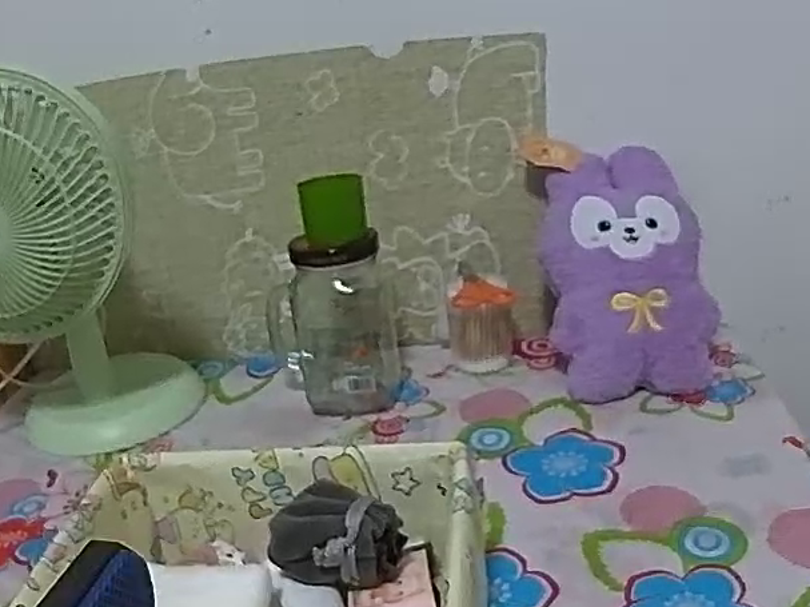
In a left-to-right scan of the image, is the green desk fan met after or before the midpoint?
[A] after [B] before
B
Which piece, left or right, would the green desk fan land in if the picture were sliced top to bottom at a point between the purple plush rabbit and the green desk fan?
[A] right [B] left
B
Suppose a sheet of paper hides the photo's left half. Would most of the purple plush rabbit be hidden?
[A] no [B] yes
A
